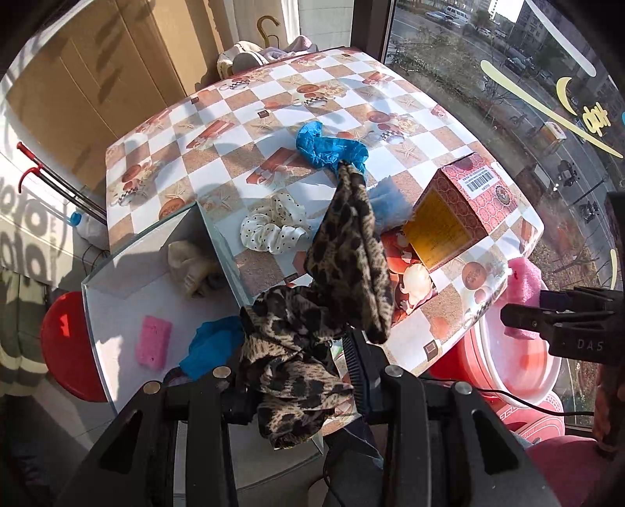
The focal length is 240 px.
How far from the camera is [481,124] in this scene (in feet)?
1.666

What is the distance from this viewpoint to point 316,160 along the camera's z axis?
0.351 m

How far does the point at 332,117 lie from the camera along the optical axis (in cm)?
40.4

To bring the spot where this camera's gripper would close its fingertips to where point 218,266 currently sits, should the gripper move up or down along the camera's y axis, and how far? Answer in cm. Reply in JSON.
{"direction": "up", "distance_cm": 3.4}

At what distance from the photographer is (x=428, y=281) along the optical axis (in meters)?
0.242

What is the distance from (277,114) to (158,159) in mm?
259

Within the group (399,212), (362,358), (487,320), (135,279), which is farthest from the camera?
(487,320)

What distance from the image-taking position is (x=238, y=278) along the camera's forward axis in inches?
10.63

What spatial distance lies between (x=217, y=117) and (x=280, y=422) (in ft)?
1.775

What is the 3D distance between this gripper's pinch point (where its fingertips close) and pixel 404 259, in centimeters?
16.4

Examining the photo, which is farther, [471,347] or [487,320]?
[471,347]

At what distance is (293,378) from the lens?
0.067 metres

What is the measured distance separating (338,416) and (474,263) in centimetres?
29.7

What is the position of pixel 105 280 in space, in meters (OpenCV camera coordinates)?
(-0.272, 0.019, 0.240)

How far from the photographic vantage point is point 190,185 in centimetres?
36.3

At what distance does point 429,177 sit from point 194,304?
1.399 feet

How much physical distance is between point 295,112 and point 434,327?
0.452 metres

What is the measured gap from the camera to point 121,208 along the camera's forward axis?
1.167ft

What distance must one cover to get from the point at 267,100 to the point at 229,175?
0.225 m

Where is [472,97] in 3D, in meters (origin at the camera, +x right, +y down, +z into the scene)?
(0.512, -0.523, 0.465)

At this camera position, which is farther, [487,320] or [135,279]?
[487,320]

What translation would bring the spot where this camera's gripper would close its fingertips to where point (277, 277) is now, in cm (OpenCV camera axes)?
(-3.8, -2.0, 18.4)

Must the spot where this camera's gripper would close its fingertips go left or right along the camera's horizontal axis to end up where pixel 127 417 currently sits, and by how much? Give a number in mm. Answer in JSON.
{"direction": "left", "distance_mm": 55}

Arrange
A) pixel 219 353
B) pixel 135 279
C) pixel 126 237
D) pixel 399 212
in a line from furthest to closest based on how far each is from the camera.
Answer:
pixel 126 237 → pixel 135 279 → pixel 399 212 → pixel 219 353

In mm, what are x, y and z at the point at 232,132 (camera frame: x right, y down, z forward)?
(-143, -259, 397)

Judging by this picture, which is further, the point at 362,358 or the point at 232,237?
the point at 232,237

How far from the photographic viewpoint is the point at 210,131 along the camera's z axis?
40.2 cm
